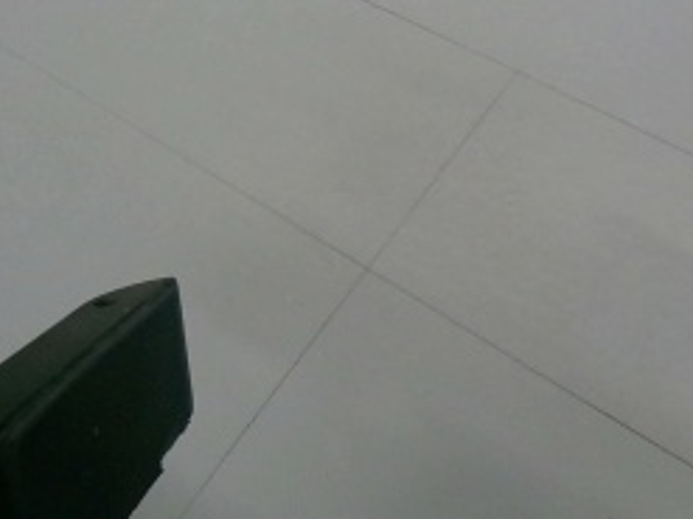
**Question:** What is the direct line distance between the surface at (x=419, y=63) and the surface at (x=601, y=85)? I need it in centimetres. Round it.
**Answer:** Approx. 7 centimetres.

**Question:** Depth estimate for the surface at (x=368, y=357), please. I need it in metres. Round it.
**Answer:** Approx. 0.18 metres.

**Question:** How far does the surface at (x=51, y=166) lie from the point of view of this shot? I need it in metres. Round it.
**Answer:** Approx. 0.23 metres.

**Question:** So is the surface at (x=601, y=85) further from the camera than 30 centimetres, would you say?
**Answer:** No.

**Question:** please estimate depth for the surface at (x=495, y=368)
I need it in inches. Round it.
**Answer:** Approx. 7 inches.

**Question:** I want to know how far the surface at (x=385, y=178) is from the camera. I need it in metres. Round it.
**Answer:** Approx. 0.21 metres.

